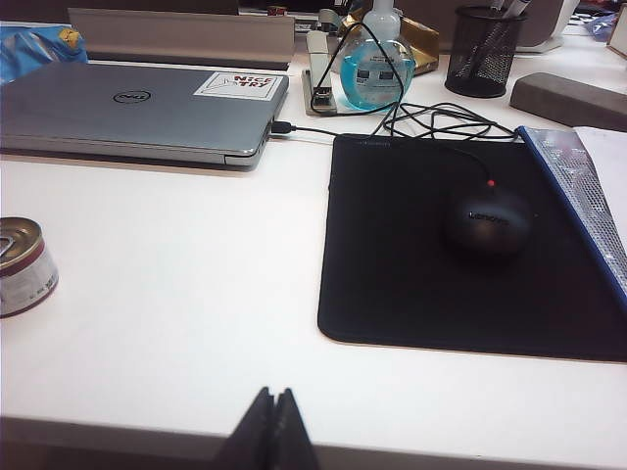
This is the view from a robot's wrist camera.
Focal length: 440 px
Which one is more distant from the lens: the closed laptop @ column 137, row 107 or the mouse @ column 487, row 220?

the closed laptop

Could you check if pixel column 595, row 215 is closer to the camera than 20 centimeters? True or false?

false

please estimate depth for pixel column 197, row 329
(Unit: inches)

roughly 10.5 inches

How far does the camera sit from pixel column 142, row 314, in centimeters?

roughly 27.4 centimeters

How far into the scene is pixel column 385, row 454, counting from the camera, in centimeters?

roughly 21.3 centimeters

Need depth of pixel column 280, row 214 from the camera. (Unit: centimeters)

roughly 36.6 centimeters

